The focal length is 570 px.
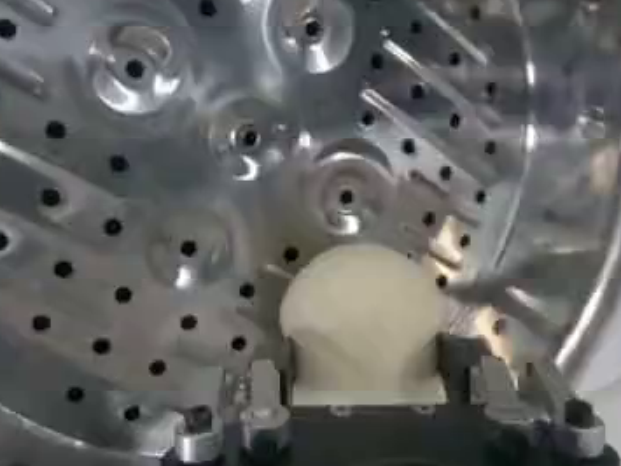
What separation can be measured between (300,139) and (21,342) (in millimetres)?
133

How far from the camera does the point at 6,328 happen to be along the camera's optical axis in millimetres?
217

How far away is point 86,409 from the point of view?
0.230m

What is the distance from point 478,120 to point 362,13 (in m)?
0.073

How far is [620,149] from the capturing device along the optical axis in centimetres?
21.9

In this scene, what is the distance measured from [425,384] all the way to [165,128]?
0.443 feet

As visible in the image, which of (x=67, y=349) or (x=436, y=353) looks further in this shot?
(x=67, y=349)

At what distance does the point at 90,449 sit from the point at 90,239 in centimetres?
8.2

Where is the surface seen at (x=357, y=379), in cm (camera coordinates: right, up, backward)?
(1.5, -4.6, -18.3)

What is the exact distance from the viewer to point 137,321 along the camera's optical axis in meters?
0.233

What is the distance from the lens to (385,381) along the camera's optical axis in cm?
18.3

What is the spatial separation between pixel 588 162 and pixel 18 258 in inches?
9.05

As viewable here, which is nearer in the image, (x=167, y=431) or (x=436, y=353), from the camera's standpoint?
(x=436, y=353)

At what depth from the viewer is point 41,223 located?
8.48 inches

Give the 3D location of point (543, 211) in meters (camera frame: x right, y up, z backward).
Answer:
(0.107, 0.010, -0.255)

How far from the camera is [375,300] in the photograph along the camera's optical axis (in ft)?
0.617

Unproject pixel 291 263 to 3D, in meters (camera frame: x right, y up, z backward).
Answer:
(-0.008, -0.013, -0.251)

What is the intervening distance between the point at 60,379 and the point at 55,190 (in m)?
0.073

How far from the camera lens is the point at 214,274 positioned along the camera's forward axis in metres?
0.241

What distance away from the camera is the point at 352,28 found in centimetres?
23.9
